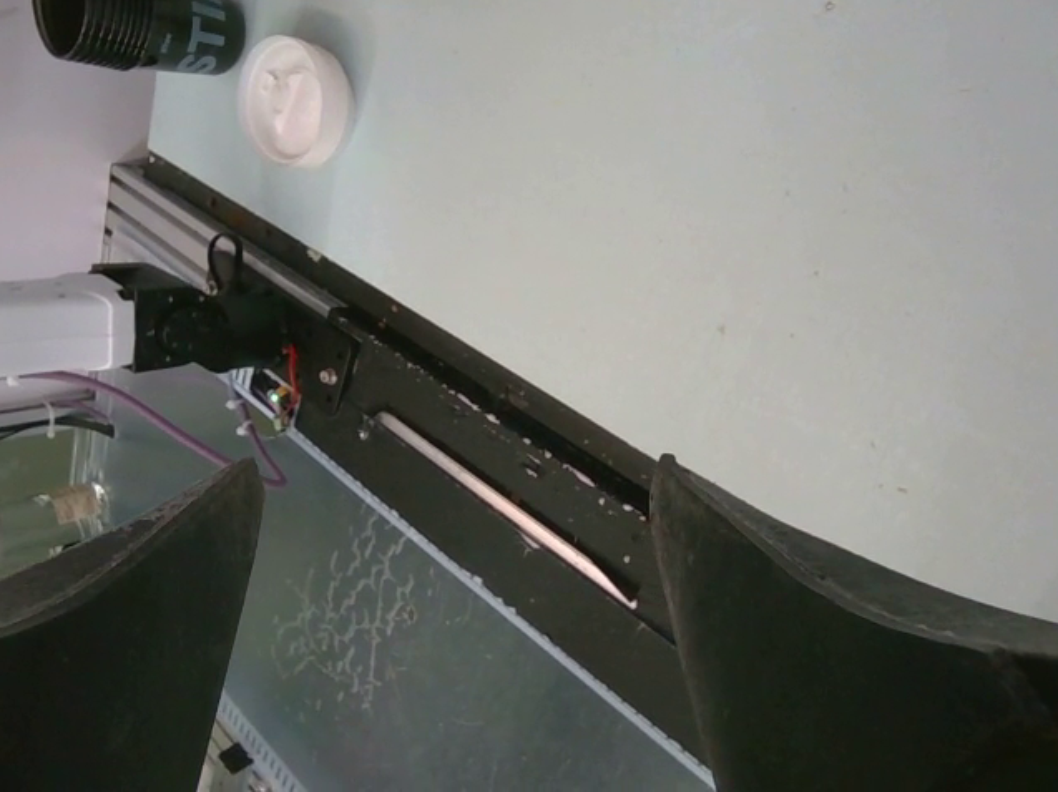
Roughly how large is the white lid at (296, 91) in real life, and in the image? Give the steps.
Physical size ≈ 9.0 cm
Edge pixels: (279, 161), (308, 43)
Apparent size = sqrt((308 - 279)^2 + (161 - 43)^2) = 122 px
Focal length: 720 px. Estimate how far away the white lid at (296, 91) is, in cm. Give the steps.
Distance from the camera = focal length * physical size / apparent size = 720 * 9.0 / 122 = 53.1 cm
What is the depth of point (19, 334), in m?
0.444
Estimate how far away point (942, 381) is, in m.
0.331
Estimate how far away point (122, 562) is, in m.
0.090
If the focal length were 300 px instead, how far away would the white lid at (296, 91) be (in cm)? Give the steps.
Distance from the camera = focal length * physical size / apparent size = 300 * 9.0 / 122 = 22.1 cm
